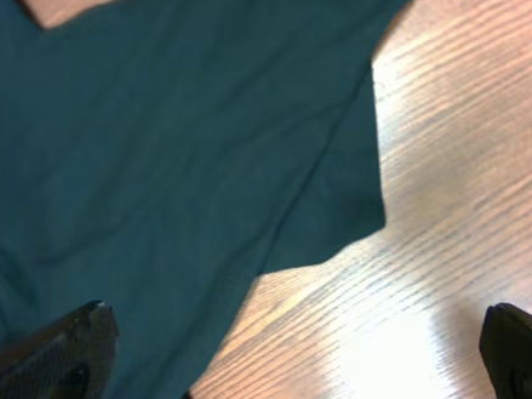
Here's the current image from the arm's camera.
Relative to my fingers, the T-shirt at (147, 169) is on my left.
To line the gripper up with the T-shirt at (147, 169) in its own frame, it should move 17 cm to the left and 10 cm down.
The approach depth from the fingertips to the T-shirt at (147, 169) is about 33 cm.
